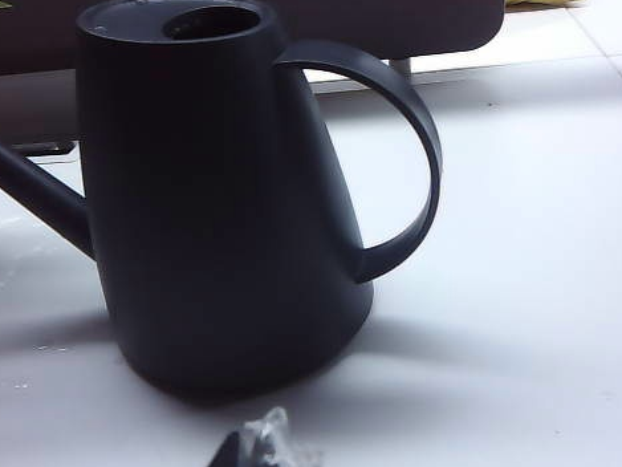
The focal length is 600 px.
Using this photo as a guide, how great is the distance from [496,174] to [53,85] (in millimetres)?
484

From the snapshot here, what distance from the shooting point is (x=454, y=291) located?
0.345 metres

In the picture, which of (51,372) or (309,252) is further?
(51,372)

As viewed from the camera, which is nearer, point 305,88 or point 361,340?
point 305,88

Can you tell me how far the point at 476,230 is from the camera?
390 mm

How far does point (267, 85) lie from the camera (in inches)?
9.53

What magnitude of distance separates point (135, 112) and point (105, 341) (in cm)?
16.3

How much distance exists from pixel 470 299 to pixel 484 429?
0.282 ft

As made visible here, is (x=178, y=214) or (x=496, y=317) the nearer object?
(x=178, y=214)

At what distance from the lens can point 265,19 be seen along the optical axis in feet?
0.815

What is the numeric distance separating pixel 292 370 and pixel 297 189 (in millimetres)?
93

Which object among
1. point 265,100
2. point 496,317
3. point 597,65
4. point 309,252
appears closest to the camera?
point 265,100

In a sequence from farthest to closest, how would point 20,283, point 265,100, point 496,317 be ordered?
point 20,283
point 496,317
point 265,100

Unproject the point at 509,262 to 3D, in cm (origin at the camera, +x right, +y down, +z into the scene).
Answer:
(11.8, 1.7, 36.0)

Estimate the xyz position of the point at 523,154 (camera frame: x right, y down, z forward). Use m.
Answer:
(0.163, -0.061, 0.463)

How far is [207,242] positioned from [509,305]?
170 millimetres

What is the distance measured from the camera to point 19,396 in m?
0.322

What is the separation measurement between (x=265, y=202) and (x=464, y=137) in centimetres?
29.3

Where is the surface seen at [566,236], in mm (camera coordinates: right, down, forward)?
(156, 2, 372)

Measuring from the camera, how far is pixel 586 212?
15.31 inches

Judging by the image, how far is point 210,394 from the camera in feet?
0.995

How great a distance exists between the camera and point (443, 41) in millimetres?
599

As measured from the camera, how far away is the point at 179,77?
0.759ft
